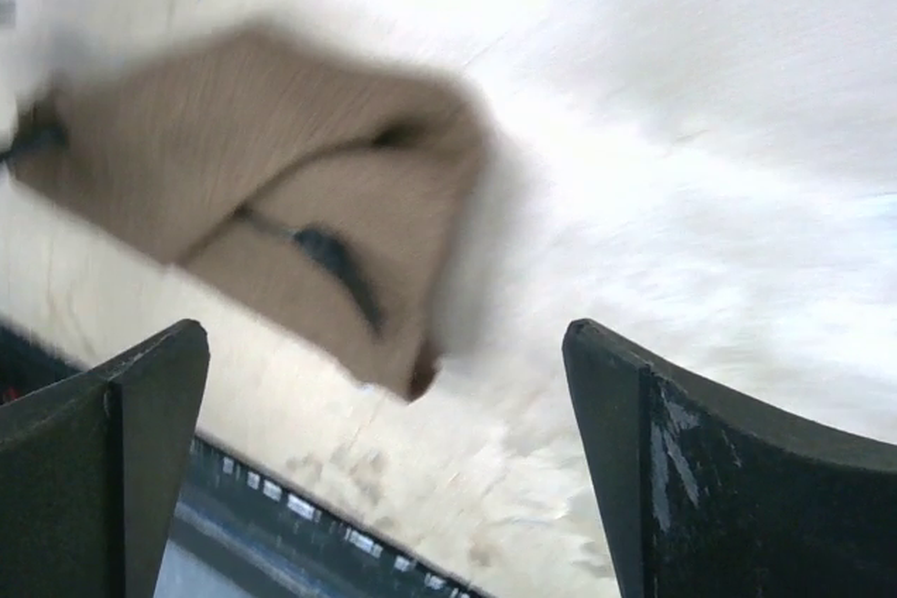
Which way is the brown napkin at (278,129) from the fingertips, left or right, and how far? left 4.3 centimetres
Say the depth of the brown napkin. 24.1 centimetres
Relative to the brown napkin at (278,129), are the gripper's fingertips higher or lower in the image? lower
